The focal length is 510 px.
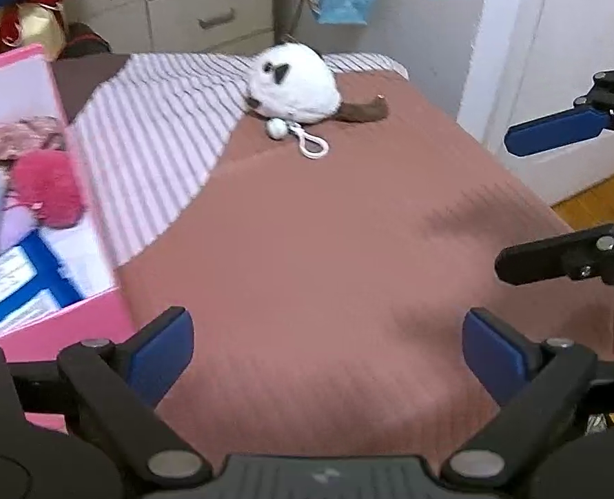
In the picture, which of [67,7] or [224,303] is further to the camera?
[67,7]

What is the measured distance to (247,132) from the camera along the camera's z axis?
462 mm

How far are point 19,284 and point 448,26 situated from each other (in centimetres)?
73.4

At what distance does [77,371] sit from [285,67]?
0.39 meters

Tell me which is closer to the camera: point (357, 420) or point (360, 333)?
point (357, 420)

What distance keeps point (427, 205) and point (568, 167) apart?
0.98 metres

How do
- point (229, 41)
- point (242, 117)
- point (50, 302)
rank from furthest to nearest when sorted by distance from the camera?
point (229, 41), point (242, 117), point (50, 302)

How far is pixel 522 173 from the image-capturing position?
1.10 m

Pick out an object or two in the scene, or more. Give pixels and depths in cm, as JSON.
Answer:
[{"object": "white plush cat keychain", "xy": [293, 91], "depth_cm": 43.7}, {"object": "striped cloth", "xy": [159, 143], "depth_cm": 44.2}, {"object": "brown table cover", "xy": [352, 253], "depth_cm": 37.8}, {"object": "pink pompom", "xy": [52, 187], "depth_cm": 34.6}]

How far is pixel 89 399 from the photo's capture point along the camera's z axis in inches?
3.09

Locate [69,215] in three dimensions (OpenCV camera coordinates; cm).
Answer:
(-18.1, -2.3, 36.2)

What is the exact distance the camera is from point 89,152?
437 mm

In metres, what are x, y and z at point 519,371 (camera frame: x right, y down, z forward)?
(0.046, 0.028, 0.104)

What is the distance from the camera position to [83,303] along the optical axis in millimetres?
213

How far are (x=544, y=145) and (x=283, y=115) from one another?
0.26 metres

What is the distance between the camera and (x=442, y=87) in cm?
84.3

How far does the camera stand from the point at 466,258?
0.38 meters

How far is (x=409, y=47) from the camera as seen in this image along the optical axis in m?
0.87
